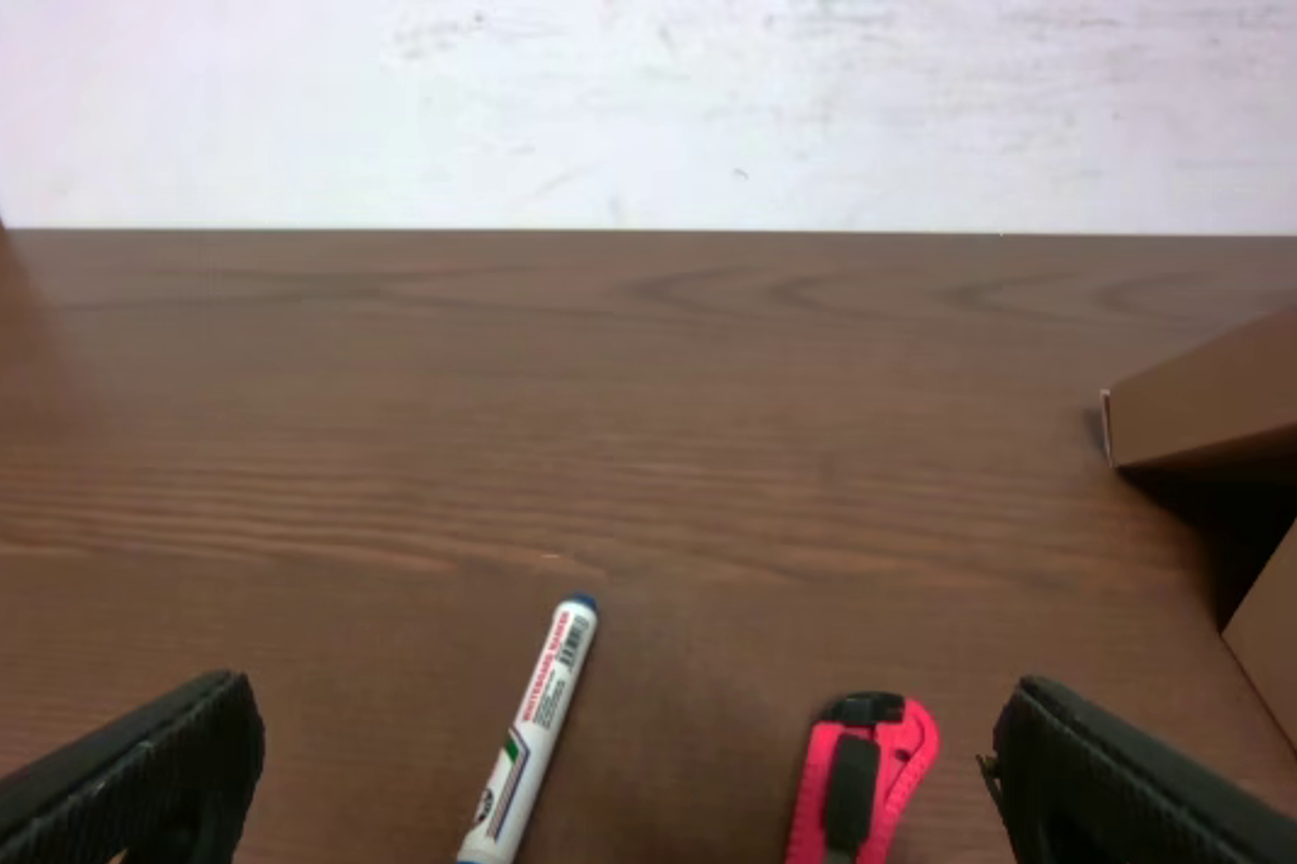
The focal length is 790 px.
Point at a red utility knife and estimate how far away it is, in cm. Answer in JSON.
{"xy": [874, 728], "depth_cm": 24.7}
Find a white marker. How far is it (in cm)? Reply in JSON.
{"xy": [507, 811], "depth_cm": 22.4}
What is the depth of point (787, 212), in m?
0.57
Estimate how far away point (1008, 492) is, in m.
0.35
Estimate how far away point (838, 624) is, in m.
0.29
